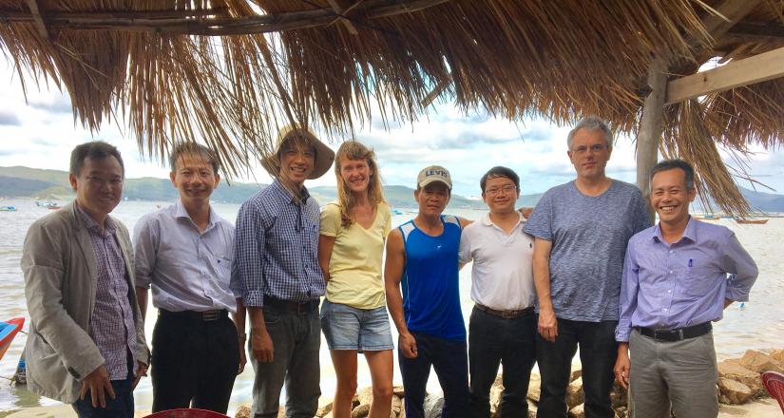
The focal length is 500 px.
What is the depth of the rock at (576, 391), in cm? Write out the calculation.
Endpoints: (580, 376), (568, 410)
Physical span ≈ 25.5 cm
Apparent span = √((580 - 568)² + (410 - 376)²) = 36 px
Depth = focal length · physical span / apparent span = 500 · 25.5 / 36 = 354.2 cm
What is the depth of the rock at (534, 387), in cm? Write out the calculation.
Endpoints: (537, 372), (532, 401)
Physical span ≈ 20.7 cm
Apparent span = √((537 - 532)² + (401 - 372)²) = 29 px
Depth = focal length · physical span / apparent span = 500 · 20.7 / 29 = 356.9 cm
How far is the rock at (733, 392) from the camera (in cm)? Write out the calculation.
Endpoints: (719, 390), (751, 391)
Physical span ≈ 24.2 cm
Apparent span = √((751 - 719)² + (391 - 390)²) = 32 px
Depth = focal length · physical span / apparent span = 500 · 24.2 / 32 = 378.1 cm
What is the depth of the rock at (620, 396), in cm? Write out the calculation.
Endpoints: (616, 382), (616, 408)
Physical span ≈ 17.6 cm
Apparent span = 408 - 382 = 26 px
Depth = focal length · physical span / apparent span = 500 · 17.6 / 26 = 338.5 cm
